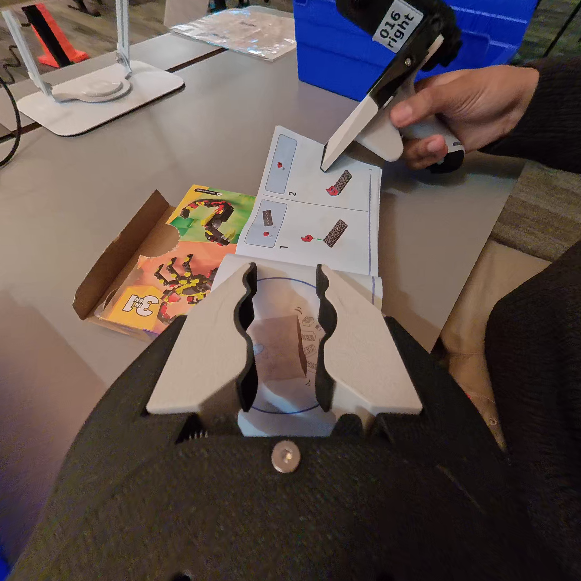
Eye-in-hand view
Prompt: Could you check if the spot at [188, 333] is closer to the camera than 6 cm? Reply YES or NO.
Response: NO

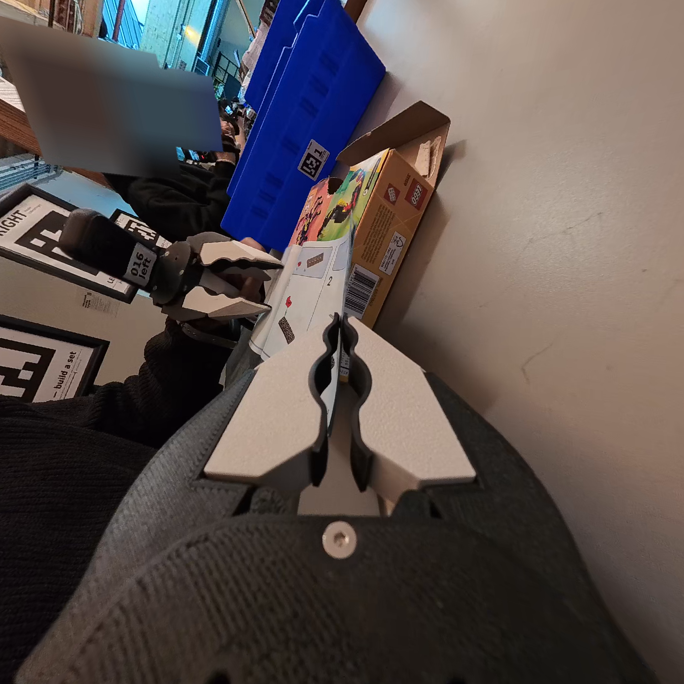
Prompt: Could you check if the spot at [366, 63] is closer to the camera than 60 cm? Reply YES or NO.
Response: YES

